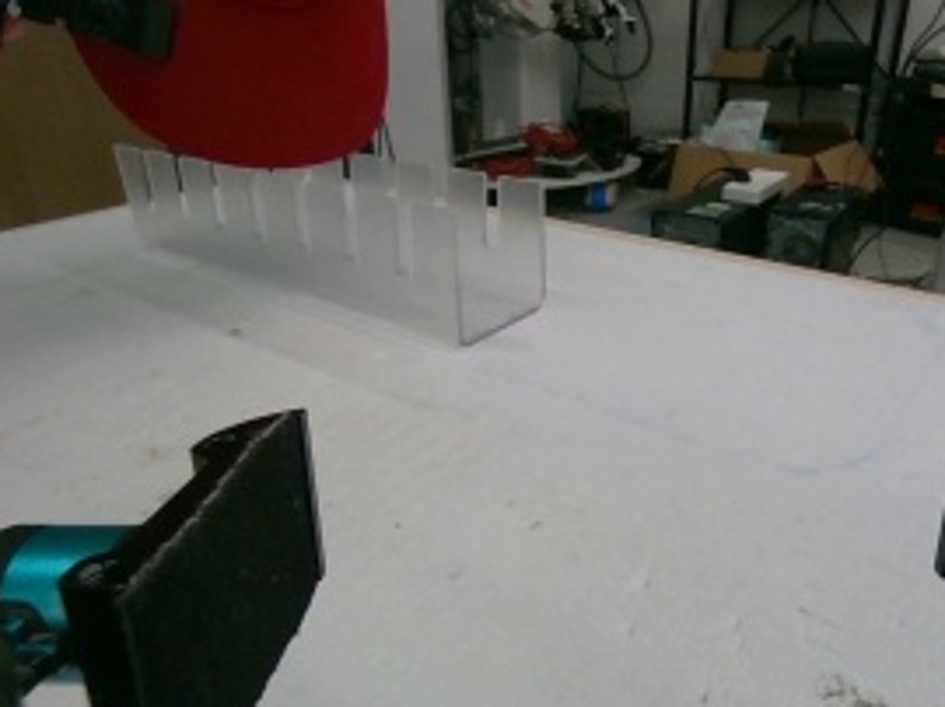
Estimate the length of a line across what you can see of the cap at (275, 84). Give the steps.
Real size ≈ 12.8 cm
Edge pixels: (103, 84), (386, 84)
Size in the image = 386 − 103 = 283 px
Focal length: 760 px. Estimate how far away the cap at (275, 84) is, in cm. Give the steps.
Depth = focal length × real size ÷ size in the image = 760 × 12.8 ÷ 283 = 34.4 cm
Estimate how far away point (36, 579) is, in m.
0.07
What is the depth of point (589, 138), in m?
3.20
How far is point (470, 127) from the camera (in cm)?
309.7
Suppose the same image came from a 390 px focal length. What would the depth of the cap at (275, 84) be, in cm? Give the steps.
Depth = focal length × real size ÷ size in the image = 390 × 12.8 ÷ 283 = 17.6 cm
